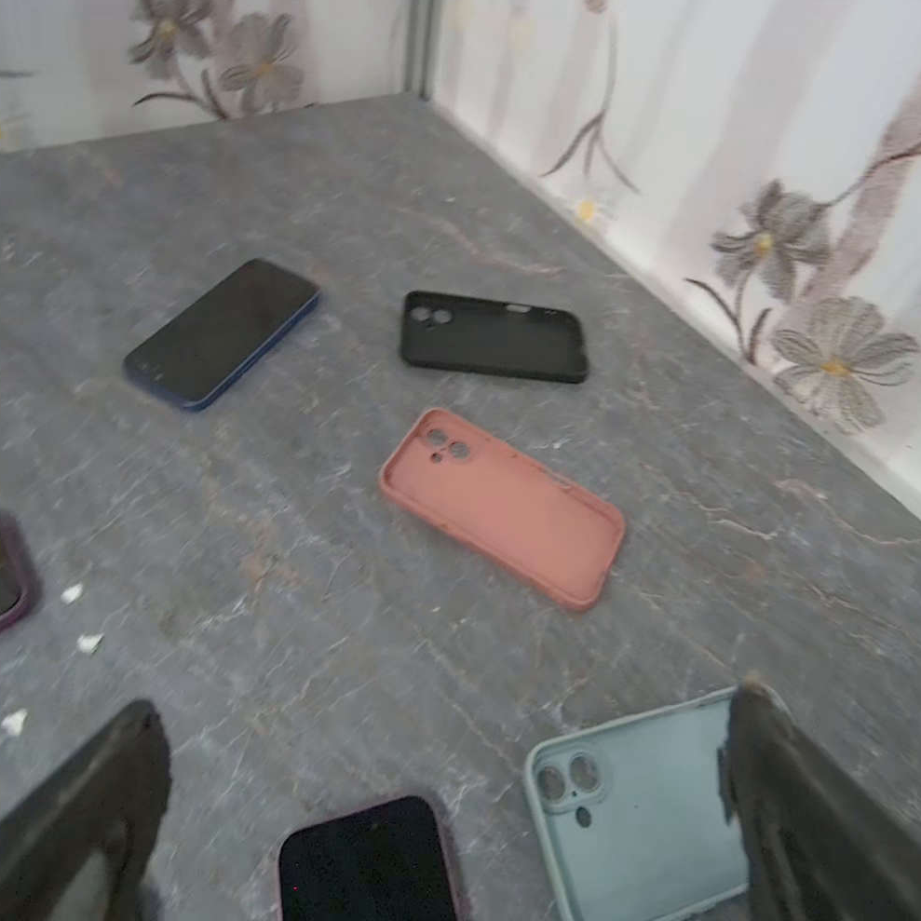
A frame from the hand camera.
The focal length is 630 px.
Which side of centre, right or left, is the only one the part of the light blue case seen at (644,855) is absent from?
Left.

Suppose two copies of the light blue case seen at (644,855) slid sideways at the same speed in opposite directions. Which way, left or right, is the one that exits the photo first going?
Right.

